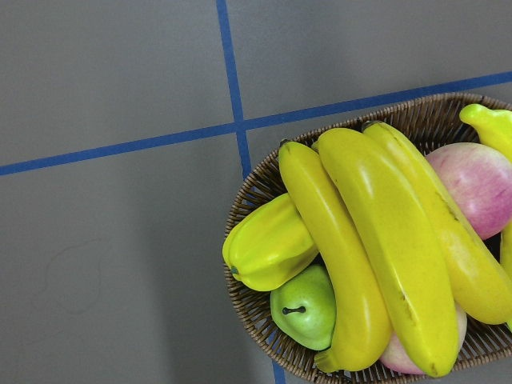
[request] In this image, is the star fruit at <268, 243> narrower than 3 centimetres? Return a boolean.
[reply] False
[request] Camera distance of the green fruit at <304, 306>, in cm?
[reply] 28.8 centimetres.
